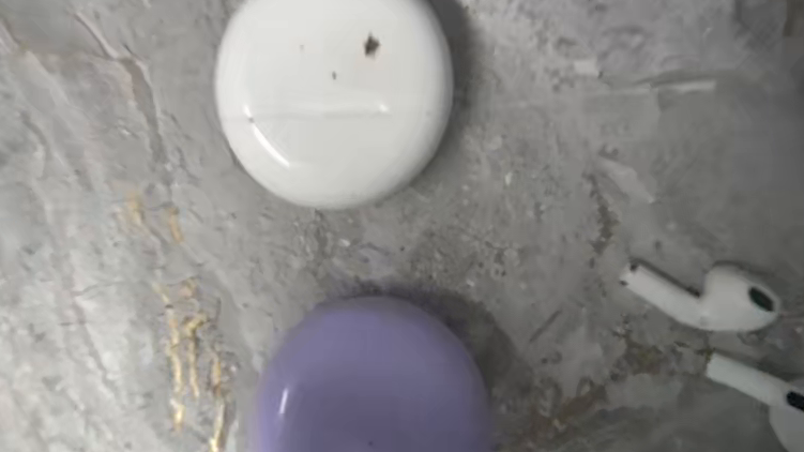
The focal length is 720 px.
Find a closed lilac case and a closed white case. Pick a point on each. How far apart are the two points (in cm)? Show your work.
Closed lilac case: at (370, 430), depth ≈ 14.1 cm
Closed white case: at (333, 84), depth ≈ 14.2 cm
Difference across the image ≈ 6.4 cm
Depth difference = 14.2 - 14.1 = 0.1 cm
Total distance = √(difference across the image² + depth difference²) = √(6.4² + 0.1²) = 6.4 cm
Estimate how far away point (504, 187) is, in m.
0.164
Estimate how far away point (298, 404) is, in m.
0.140
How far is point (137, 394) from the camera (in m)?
0.158
